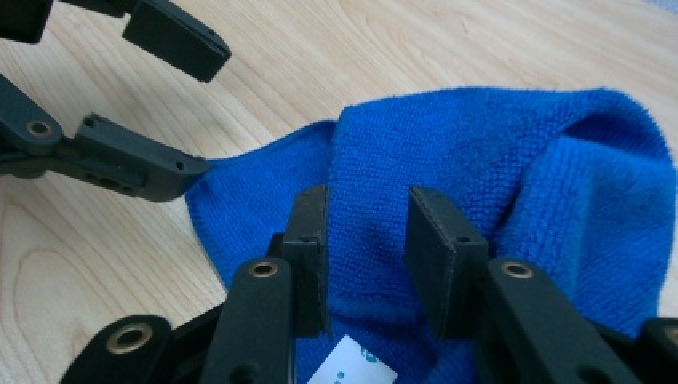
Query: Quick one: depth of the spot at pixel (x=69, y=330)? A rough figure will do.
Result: 12cm
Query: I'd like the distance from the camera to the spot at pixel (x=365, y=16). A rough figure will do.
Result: 25cm
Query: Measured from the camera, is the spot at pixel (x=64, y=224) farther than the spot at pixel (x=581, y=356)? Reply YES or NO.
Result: YES
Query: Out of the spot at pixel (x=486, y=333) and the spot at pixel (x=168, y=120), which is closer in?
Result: the spot at pixel (x=486, y=333)
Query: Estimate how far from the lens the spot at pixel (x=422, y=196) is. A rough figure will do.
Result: 9cm
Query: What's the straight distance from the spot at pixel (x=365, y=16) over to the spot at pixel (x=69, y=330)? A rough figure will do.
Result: 25cm
